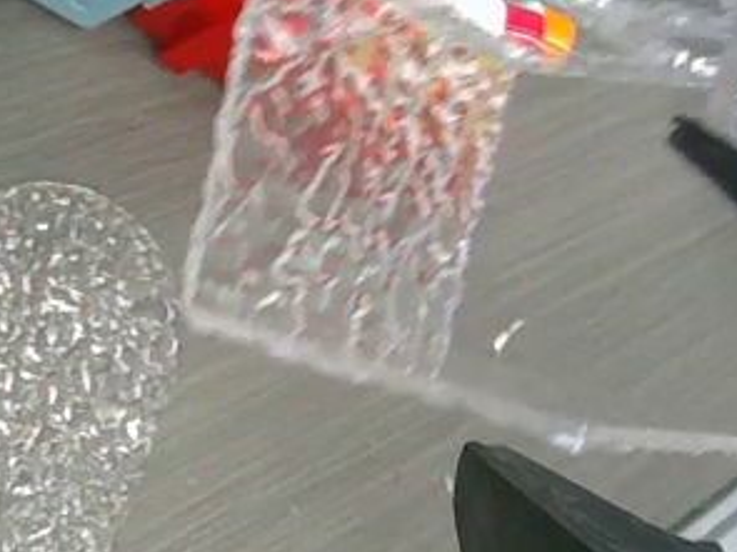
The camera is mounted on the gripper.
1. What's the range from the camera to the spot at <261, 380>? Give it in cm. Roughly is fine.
Around 49 centimeters.
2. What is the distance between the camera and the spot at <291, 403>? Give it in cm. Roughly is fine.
50 centimeters.
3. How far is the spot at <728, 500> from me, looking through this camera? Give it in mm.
It's about 717 millimeters away.
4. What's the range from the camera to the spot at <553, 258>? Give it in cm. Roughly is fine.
Maybe 63 centimeters.
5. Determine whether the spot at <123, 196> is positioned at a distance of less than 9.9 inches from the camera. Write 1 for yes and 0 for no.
0
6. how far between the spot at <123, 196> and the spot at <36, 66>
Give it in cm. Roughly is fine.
Just about 6 centimeters.
